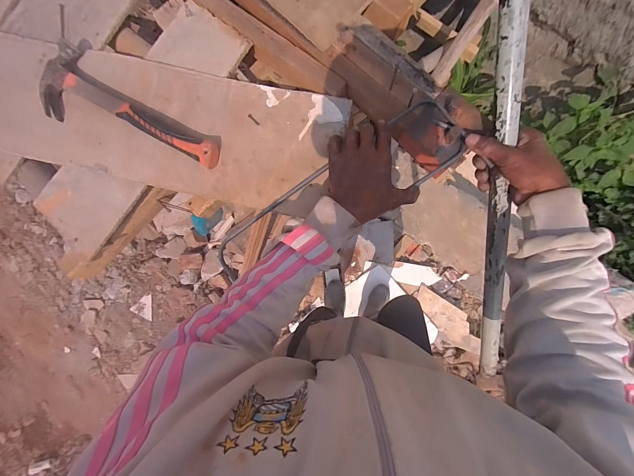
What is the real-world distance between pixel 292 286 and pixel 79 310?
1.785 m

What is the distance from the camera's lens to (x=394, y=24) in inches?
18.06

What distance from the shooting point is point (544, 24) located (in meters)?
1.163

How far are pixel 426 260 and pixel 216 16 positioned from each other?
1.268 metres

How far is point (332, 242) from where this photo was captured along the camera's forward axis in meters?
0.349

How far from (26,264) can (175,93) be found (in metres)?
1.862

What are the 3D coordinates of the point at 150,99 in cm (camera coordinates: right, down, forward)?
(-28.6, -23.7, 47.7)

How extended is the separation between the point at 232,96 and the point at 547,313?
543mm

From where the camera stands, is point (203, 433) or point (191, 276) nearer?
point (203, 433)

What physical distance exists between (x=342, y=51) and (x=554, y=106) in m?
1.527

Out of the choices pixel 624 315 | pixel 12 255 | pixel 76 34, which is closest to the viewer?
pixel 76 34

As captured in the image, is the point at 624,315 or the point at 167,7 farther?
the point at 624,315

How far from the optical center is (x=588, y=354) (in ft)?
0.966

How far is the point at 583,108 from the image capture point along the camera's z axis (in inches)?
42.98

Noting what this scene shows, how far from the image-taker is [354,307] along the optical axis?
1.389m

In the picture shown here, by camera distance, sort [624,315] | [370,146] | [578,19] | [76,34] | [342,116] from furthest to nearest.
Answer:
1. [624,315]
2. [578,19]
3. [76,34]
4. [342,116]
5. [370,146]

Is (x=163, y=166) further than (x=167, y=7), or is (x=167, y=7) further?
(x=167, y=7)

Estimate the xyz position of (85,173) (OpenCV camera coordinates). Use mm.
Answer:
(-406, -114, 488)

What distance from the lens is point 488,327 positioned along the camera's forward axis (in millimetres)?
514

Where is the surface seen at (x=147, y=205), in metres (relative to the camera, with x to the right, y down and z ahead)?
(-0.318, -0.060, 0.521)

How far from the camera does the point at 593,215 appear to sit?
1.529 meters

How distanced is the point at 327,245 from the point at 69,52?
564 mm

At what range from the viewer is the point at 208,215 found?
1.721 feet
